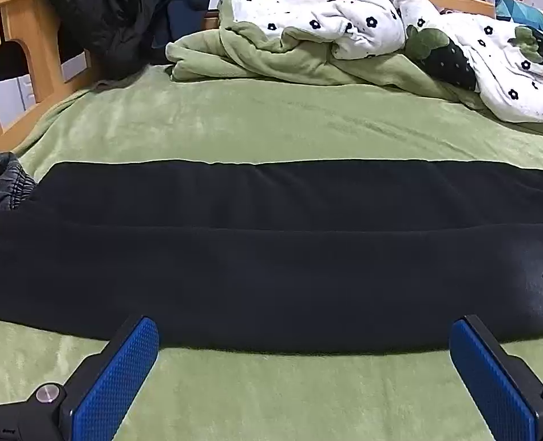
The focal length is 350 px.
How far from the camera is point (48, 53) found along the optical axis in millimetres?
625

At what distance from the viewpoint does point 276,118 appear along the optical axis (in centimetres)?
63.2

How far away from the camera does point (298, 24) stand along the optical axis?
703 millimetres

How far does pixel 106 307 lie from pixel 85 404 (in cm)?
26.3

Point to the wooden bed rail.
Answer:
(2, 32)

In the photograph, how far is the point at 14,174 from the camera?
0.450 metres

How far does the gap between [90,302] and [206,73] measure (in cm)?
65.5

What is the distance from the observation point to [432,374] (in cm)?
25.5

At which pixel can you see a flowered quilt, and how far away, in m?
[482,61], 0.662 m

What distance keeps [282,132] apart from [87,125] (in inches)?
16.03

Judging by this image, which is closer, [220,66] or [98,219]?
[98,219]

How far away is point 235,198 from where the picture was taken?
440 mm

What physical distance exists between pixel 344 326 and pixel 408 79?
661 mm

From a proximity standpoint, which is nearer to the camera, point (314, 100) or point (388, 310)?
point (388, 310)

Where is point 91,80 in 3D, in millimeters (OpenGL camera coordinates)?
(-503, 378, -821)

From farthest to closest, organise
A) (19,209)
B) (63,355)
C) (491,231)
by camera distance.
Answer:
1. (19,209)
2. (491,231)
3. (63,355)

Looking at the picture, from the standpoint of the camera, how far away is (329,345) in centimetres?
27.8

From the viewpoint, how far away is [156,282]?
321 mm

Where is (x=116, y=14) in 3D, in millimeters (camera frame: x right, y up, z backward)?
(-393, 499, -694)
